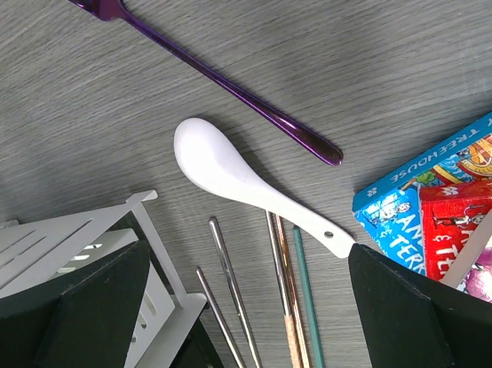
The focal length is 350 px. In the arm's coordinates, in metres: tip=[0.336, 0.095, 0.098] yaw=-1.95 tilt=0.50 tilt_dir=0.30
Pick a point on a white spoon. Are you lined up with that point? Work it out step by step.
White spoon: pixel (210, 160)
Going straight down, the gripper lands at: (292, 177)
Offset right in the image: about -0.047 m
Offset up in the image: about 0.013 m
Image right, in the arm's axes = (cos(yaw), sin(yaw)) = (cos(-1.95), sin(-1.95)) = (-0.370, -0.929)
Image up, in the arm's axes = (-sin(yaw), cos(yaw)) = (0.929, -0.370)
Move = offset right * image right + offset up * image up = -0.047 * (-0.370, -0.929) + 0.013 * (0.929, -0.370) = (0.029, 0.039) m
Target = tip + move = (0.336, 0.095) + (0.029, 0.039) = (0.365, 0.134) m
Length of the move = sqrt(0.029^2 + 0.039^2) = 0.049 m
Lined up (within 0.02 m)? 0.049 >= 0.02, so no
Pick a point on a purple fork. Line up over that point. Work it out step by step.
Purple fork: pixel (101, 8)
Going straight down, the gripper lands at: (292, 177)
Offset right in the image: about -0.116 m
Offset up in the image: about 0.094 m
Image right, in the arm's axes = (cos(yaw), sin(yaw)) = (cos(-1.95), sin(-1.95)) = (-0.370, -0.929)
Image up, in the arm's axes = (-sin(yaw), cos(yaw)) = (0.929, -0.370)
Move = offset right * image right + offset up * image up = -0.116 * (-0.370, -0.929) + 0.094 * (0.929, -0.370) = (0.130, 0.073) m
Target = tip + move = (0.336, 0.095) + (0.130, 0.073) = (0.466, 0.168) m
Length of the move = sqrt(0.130^2 + 0.073^2) = 0.149 m
Lined up to begin with (within 0.02 m)? 0.149 >= 0.02, so no
